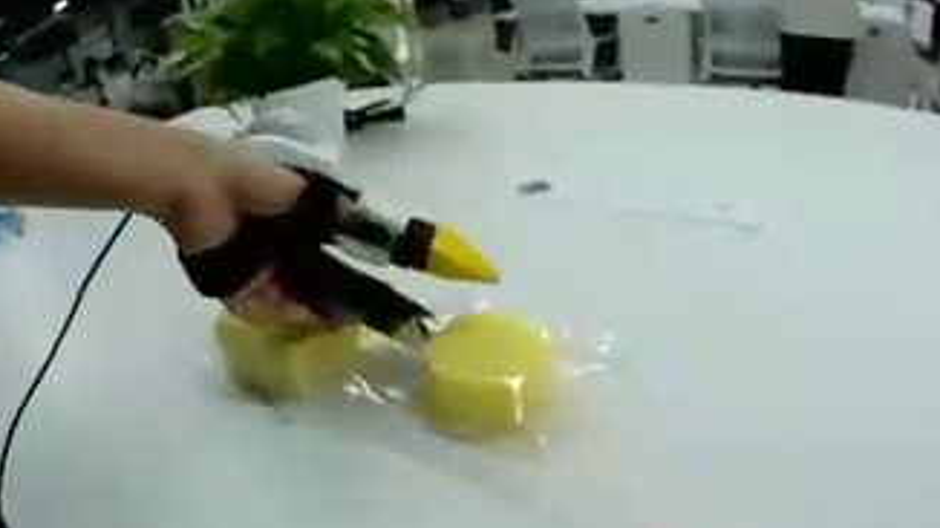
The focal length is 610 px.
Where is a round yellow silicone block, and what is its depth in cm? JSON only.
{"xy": [488, 385], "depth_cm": 33.1}
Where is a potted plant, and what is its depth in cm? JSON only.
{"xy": [304, 33], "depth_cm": 81.5}
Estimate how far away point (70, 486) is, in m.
0.356
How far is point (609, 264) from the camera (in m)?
0.492
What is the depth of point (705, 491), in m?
0.274
